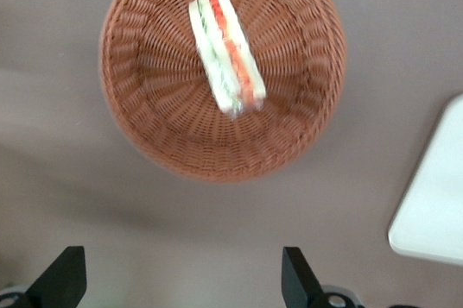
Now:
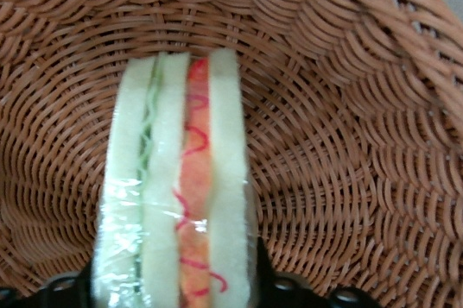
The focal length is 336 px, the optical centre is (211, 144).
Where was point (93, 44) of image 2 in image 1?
[171, 7]
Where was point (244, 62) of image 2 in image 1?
out of view
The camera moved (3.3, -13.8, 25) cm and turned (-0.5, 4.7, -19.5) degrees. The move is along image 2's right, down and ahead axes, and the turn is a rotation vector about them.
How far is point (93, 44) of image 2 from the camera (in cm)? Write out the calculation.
Match in image 1: (171, 7)
Lens distortion: small
Without the rotation = (171, 7) rotated by (0.5, -4.7, 19.5) degrees = (192, -8)
Parallax in x = 192 - 93 = 99 px
Pixels from centre = 192 - 211 = -19 px
Depth = (focal length · move right - pixels from centre · move ahead) / parallax = (336 · 3.3 - (-19) · 25) / 99 = (1108.8 - (-475)) / 99 = 1583.8 / 99 = 16.0 cm
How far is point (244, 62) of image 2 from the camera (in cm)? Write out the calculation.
Match in image 1: out of view, so can't triangulate
Estimated depth ≈ 15.2 cm
